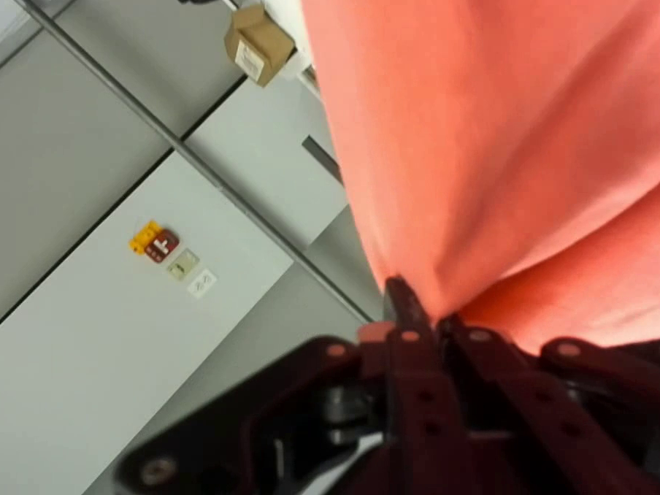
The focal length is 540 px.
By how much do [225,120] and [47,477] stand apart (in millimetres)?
1613

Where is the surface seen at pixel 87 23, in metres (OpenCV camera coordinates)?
(-1.043, -0.962, 2.266)

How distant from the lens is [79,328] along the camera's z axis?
2127mm

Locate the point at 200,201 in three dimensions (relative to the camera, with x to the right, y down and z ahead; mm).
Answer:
(-554, -198, 2265)

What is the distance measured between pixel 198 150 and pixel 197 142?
3.5cm

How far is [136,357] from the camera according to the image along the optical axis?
217.0 centimetres

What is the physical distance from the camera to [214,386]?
2.280 meters

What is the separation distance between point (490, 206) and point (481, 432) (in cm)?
6.9

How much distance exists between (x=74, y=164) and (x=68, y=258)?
391 mm

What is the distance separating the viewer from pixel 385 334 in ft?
0.432

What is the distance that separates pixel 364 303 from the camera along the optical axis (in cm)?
243.7

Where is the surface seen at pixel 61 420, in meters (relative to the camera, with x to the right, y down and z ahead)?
(-1.068, 0.688, 2.096)

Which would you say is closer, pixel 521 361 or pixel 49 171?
pixel 521 361

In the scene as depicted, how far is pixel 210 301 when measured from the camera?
88.76 inches

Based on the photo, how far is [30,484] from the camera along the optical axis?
81.04 inches

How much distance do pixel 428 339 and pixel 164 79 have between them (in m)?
2.421

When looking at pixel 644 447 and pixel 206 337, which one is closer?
pixel 644 447

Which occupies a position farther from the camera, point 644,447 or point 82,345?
point 82,345

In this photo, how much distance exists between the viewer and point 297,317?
7.768 feet

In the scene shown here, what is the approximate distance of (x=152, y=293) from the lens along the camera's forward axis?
2.197 metres

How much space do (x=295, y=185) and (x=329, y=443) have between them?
226.4 cm
